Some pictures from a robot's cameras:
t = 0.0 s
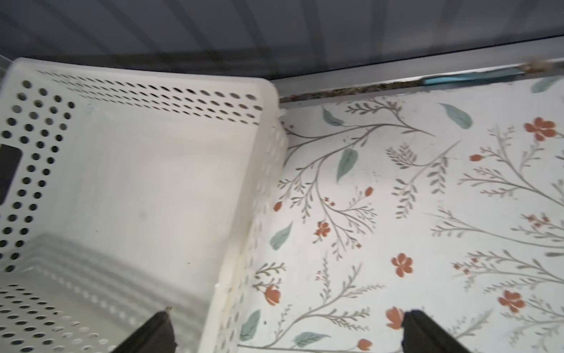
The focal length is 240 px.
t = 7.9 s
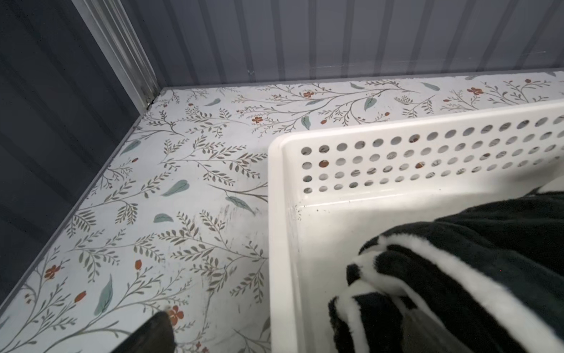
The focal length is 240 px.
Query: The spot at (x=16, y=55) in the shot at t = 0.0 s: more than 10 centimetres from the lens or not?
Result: Yes
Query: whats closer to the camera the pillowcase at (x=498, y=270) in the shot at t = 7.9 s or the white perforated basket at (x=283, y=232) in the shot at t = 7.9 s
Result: The pillowcase
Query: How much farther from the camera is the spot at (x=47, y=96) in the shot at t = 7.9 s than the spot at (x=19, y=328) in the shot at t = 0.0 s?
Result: 8.8 centimetres
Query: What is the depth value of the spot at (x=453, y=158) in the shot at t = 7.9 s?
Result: 21.6 centimetres
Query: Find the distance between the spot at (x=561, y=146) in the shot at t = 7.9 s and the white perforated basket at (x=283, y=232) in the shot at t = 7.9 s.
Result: 26.7 centimetres
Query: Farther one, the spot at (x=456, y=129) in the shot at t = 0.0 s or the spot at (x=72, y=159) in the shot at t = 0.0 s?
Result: The spot at (x=72, y=159) in the shot at t = 0.0 s
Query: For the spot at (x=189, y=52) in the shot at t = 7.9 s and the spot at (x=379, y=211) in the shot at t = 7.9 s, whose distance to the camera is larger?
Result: The spot at (x=189, y=52) in the shot at t = 7.9 s
